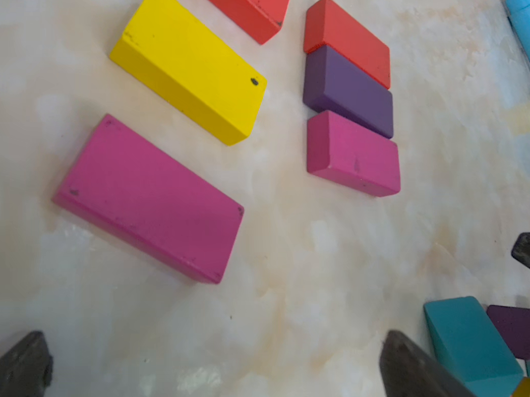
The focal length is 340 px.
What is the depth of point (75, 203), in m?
0.099
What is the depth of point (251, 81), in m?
0.145
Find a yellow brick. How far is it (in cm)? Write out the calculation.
Location: (172, 53)
Edges: (131, 19), (257, 113)
Apparent size = √((257 − 131)² + (113 − 19)²) = 157 px
True size ≈ 5.9 cm
Depth = focal length × true size / apparent size = 340 × 5.9 / 157 = 12.8 cm
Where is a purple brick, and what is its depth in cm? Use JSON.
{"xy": [341, 89], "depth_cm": 17.9}
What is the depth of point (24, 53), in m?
0.112
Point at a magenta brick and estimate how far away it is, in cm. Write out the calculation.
Location: (127, 188)
Edges: (78, 156), (231, 250)
Apparent size = √((231 − 78)² + (250 − 156)²) = 180 px
True size ≈ 5.9 cm
Depth = focal length × true size / apparent size = 340 × 5.9 / 180 = 11.1 cm
